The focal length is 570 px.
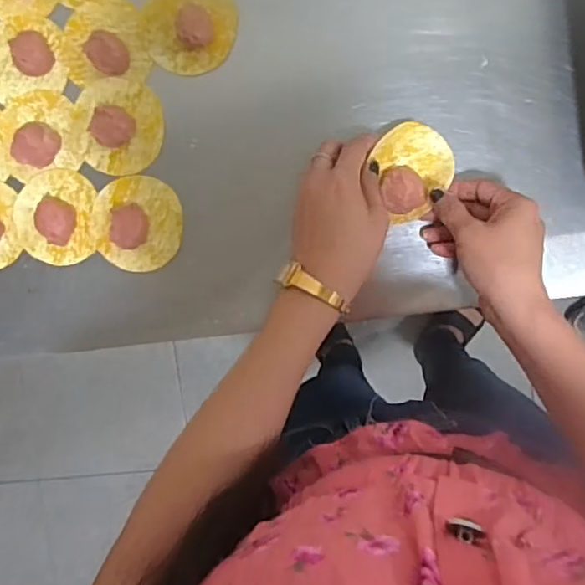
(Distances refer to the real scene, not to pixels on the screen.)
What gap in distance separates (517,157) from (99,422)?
1.188 m

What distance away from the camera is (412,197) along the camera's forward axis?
46.1cm

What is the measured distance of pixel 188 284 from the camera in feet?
1.641

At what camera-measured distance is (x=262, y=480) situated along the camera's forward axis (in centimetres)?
35.3

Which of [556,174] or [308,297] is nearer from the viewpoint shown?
[308,297]

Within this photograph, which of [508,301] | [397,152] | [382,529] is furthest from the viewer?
[397,152]

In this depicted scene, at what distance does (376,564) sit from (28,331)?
1.325 ft

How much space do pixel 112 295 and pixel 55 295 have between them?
0.178 feet

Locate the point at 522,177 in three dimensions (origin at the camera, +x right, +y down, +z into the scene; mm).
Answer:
(186, -95, 470)

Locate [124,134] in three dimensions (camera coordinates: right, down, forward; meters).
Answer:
(-0.145, -0.137, 0.475)

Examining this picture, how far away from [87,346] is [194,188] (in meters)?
0.176

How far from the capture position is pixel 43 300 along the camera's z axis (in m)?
0.510

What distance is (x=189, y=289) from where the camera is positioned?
0.500 metres

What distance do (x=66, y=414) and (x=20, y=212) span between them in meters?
1.013

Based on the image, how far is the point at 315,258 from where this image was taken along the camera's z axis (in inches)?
15.78

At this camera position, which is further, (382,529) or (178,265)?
(178,265)

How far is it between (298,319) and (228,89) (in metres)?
0.223

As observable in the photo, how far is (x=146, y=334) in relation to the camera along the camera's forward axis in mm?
512

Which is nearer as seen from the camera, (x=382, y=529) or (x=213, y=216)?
(x=382, y=529)

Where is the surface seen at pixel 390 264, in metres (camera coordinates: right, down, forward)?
(0.082, -0.025, 0.488)

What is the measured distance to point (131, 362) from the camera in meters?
1.337

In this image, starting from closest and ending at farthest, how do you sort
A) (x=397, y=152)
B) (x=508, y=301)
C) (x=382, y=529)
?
(x=382, y=529) → (x=508, y=301) → (x=397, y=152)

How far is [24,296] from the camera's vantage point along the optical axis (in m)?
0.508
